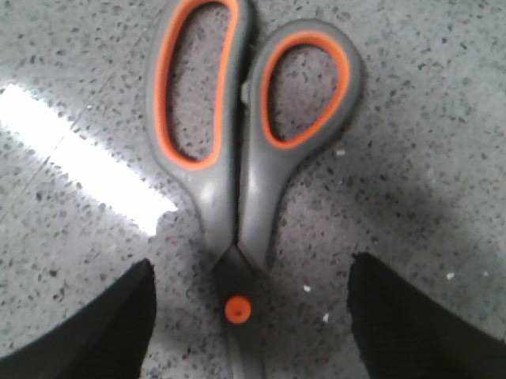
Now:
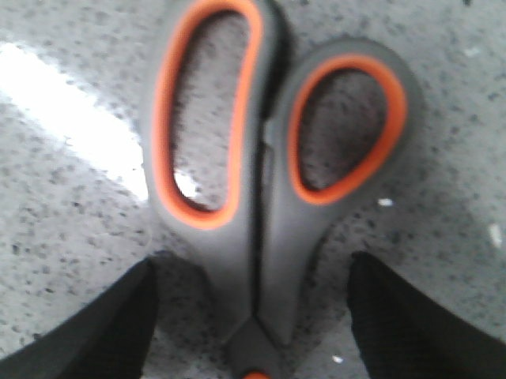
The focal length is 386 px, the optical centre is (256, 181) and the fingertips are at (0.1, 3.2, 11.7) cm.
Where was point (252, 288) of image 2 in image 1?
[233, 221]
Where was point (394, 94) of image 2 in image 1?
[342, 61]
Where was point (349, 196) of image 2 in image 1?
[308, 141]
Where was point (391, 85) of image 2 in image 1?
[339, 54]
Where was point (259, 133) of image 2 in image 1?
[238, 93]
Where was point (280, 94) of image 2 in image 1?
[253, 63]
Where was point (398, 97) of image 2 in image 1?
[345, 63]
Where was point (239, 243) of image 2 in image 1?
[222, 181]
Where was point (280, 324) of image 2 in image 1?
[255, 250]
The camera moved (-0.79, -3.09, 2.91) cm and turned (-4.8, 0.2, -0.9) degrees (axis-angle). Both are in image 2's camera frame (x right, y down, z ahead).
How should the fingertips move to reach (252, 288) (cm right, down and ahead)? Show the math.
Match in image 1: (233, 221)
Lens distortion: small
Corrected for the turn = (233, 221) rotated by (4.8, -0.2, 0.9) degrees = (231, 188)
Disparity in y = 188 − 288 = -100 px
Pixels from centre = 188 − 181 = 7 px
Depth = (focal length × move down − pixels from centre × move ahead) / disparity = (386 × (-3.09) − 7 × 2.91) / (-100) = (-1192.74 − 20.37) / (-100) = -1213.11 / (-100) = 12.1 cm
Right of the camera = (x − centre x) × depth / focal length = (252 − 256) × 12.1 / 386 = -0.1 cm
Down from the camera = (y − centre y) × depth / focal length = (288 − 181) × 12.1 / 386 = 3.4 cm
From the fingertips = (right, down, depth) − fingertips = (-0.1, 3.4, 12.1) − (0.1, 3.2, 11.7) = (-0.2, 0.2, 0.4) cm
Between the fingers? yes
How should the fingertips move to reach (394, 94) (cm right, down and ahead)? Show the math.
Match in image 1: (342, 61)
Lens distortion: small
Corrected for the turn = (342, 61) rotated by (4.8, -0.2, 0.9) degrees = (345, 26)
Disparity in y = 26 − 94 = -68 px
Pixels from centre = 26 − 181 = -155 px
Depth = (focal length × move down − pixels from centre × move ahead) / disparity = (386 × (-3.09) − (-155) × 2.91) / (-68) = (-1192.74 − (-451.05)) / (-68) = -741.69 / (-68) = 10.9 cm
Right of the camera = (x − centre x) × depth / focal length = (394 − 256) × 10.9 / 386 = 3.9 cm
Down from the camera = (y − centre y) × depth / focal length = (94 − 181) × 10.9 / 386 = -2.5 cm
From the fingertips = (right, down, depth) − fingertips = (3.9, -2.5, 10.9) − (0.1, 3.2, 11.7) = (3.8, -5.7, -0.8) cm
Between the fingers? no
